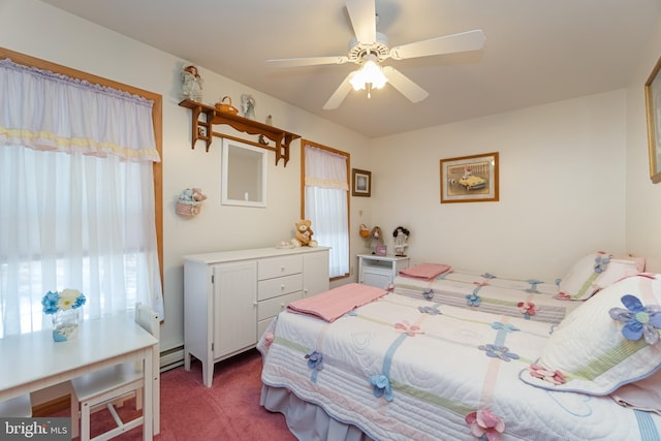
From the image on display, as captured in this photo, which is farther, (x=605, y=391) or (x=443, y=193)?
(x=443, y=193)

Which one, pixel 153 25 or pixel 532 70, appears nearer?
pixel 153 25

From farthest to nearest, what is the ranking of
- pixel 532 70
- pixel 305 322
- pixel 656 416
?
pixel 532 70
pixel 305 322
pixel 656 416

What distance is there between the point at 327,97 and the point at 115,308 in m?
2.60

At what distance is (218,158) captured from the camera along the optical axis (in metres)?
2.52

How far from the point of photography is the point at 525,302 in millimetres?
2279

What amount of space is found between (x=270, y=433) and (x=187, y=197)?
1.73 metres

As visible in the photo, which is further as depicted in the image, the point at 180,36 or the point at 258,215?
the point at 258,215

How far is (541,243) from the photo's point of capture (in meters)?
3.06

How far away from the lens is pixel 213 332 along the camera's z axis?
203 centimetres

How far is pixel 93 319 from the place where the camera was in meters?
1.80

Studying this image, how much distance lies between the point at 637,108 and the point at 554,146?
71cm

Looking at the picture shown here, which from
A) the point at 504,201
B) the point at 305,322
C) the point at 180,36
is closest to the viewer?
the point at 305,322

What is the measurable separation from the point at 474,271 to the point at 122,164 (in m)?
3.73

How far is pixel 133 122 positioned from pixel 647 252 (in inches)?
151

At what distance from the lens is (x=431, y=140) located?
3.79 metres

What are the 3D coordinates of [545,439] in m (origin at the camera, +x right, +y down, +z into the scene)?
(0.72, 0.73, 0.93)

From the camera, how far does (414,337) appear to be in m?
1.46

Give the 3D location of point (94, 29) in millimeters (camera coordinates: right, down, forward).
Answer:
(-1582, -1281, 1872)

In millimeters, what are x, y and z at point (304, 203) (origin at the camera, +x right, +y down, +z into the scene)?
(-315, -197, 3336)

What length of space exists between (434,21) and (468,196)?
226 centimetres

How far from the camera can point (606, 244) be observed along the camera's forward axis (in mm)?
2752

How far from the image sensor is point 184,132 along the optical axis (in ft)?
7.60
